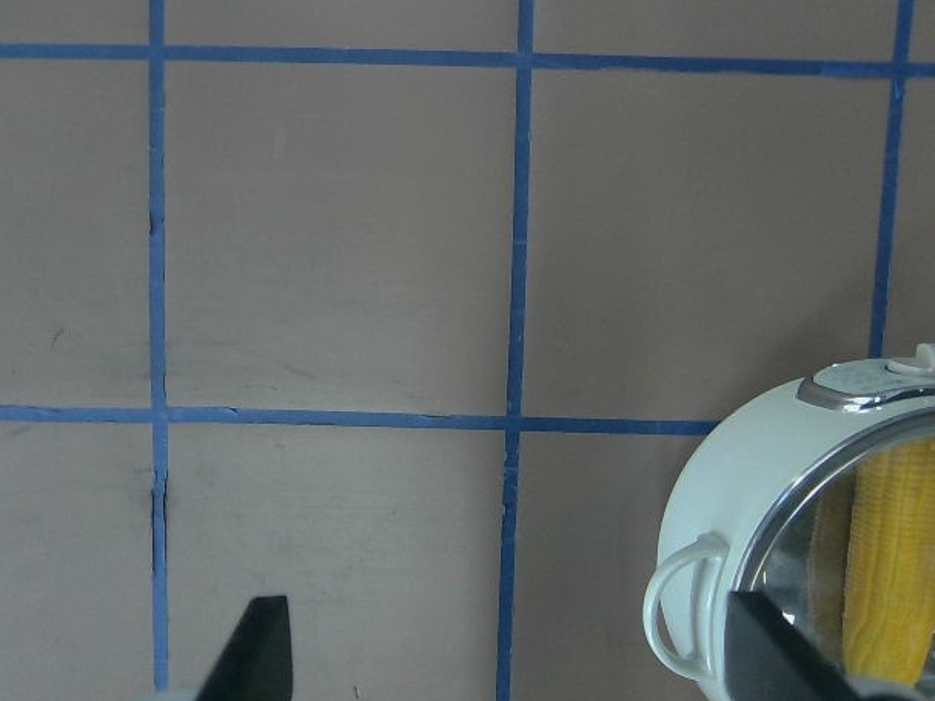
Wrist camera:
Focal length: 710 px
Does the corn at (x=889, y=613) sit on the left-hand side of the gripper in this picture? no
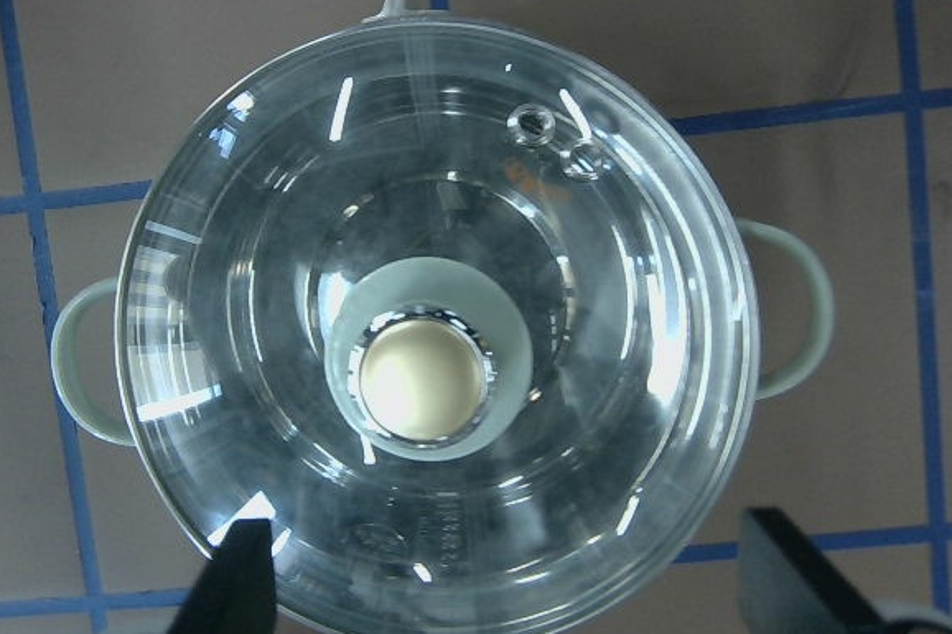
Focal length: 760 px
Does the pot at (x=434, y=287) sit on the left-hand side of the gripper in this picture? yes
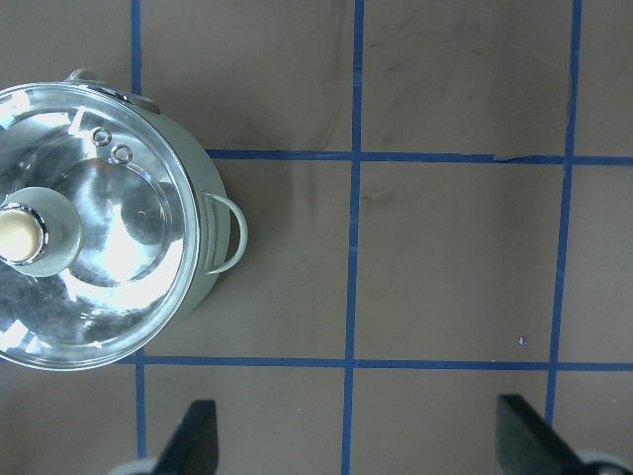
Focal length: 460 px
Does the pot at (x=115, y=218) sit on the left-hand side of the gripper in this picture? yes
